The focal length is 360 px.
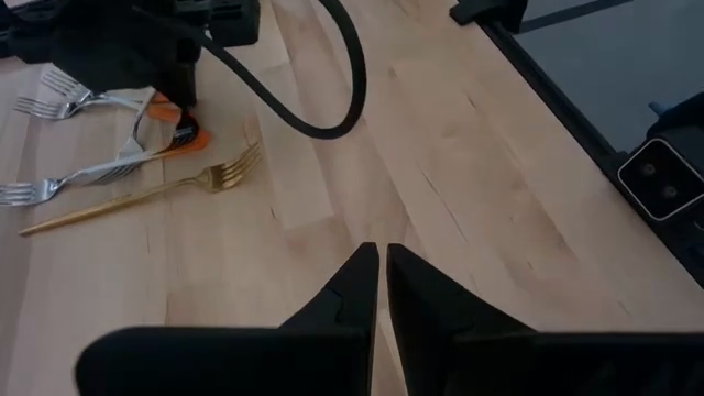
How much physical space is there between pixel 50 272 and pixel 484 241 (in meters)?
0.331

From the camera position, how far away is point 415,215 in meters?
0.265

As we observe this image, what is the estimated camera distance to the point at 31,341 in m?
0.249

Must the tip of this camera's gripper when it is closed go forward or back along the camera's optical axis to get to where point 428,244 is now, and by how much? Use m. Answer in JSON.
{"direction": "forward", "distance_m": 0.143}

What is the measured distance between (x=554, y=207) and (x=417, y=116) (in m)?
0.132

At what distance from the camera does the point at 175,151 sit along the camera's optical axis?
320 millimetres

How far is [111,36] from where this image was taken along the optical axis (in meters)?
0.218

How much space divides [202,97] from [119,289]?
194mm

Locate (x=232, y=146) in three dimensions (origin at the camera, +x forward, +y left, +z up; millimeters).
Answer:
(317, 109, 49)

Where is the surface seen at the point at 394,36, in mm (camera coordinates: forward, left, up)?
(370, -42, 172)

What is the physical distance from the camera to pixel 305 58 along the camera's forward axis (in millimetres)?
366

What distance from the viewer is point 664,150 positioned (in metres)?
0.214

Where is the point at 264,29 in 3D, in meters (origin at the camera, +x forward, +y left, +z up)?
(0.400, 0.102, 0.195)

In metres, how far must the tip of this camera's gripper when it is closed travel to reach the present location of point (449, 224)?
0.160

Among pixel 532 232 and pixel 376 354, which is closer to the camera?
pixel 376 354

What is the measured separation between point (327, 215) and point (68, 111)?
308 mm

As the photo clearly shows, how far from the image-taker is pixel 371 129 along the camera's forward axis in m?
0.310

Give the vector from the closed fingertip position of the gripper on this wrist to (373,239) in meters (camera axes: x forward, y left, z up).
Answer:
(0.150, -0.004, -0.008)

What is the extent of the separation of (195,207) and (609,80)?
164.5 centimetres

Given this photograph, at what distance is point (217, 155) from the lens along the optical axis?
31.4 centimetres

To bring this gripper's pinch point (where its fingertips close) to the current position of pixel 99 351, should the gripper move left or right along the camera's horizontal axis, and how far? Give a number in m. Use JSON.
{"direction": "left", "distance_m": 0.035}

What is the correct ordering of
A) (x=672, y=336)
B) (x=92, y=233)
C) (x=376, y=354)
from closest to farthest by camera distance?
(x=672, y=336)
(x=376, y=354)
(x=92, y=233)

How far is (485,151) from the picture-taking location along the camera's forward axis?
0.287m

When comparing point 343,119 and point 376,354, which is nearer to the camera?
point 376,354

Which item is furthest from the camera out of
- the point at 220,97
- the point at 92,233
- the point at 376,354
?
the point at 220,97

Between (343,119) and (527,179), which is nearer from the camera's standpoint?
(527,179)

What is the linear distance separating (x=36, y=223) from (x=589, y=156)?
1.497 feet
